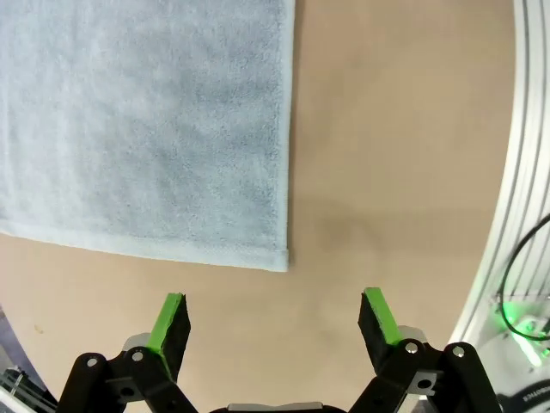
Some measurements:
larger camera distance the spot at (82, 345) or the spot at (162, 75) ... the spot at (82, 345)
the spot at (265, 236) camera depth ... 215 mm
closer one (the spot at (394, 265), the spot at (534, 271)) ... the spot at (394, 265)
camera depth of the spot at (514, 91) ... 149 mm
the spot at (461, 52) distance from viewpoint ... 148 mm
